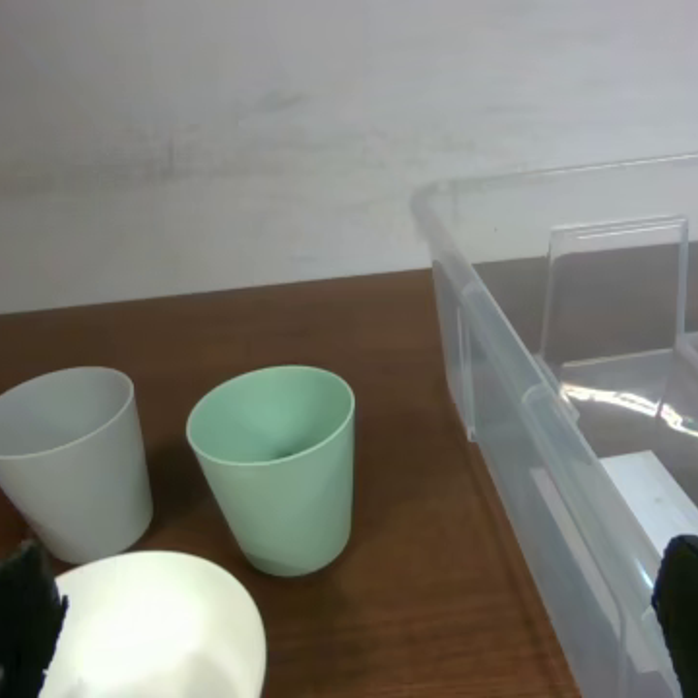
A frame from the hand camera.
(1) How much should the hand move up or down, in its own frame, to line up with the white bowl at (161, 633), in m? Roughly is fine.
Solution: down 0.16 m
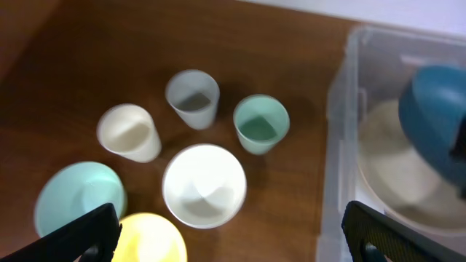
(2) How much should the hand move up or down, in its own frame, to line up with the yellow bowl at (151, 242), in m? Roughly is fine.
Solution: down 0.23 m
